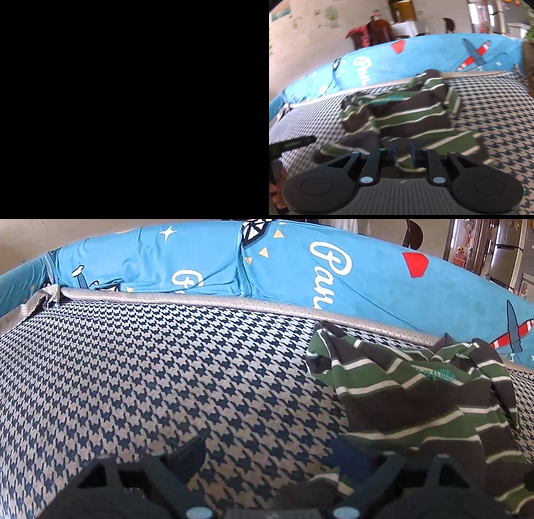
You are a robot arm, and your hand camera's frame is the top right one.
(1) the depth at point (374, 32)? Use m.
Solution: 1.324
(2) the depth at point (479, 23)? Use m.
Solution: 2.657
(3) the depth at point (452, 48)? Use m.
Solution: 0.408
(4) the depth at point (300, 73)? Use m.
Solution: 1.100
